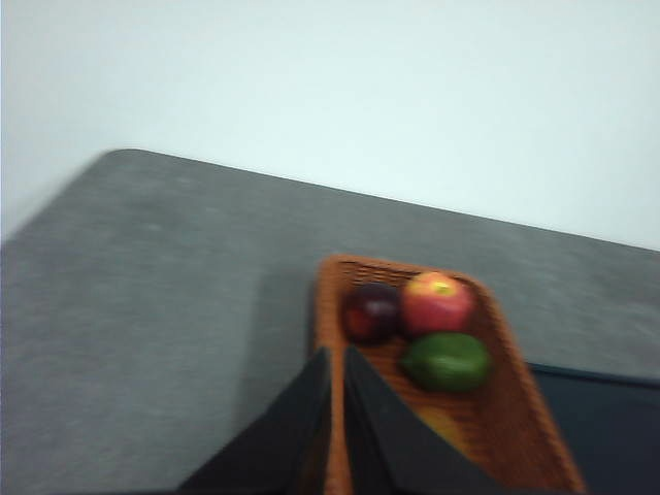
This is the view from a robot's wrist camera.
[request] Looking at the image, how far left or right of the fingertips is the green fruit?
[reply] Something like 100 mm to the right.
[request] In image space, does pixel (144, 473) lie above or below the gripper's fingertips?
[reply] In the shot, pixel (144, 473) is below the gripper's fingertips.
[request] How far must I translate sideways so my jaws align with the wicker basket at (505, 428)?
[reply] Probably 143 mm to the right.
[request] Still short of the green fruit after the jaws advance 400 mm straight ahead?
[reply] No.
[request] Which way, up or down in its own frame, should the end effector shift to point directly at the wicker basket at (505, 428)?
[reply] The gripper should go down.
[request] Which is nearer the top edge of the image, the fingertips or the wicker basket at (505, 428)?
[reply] The fingertips are closer to the top edge than the wicker basket at (505, 428).
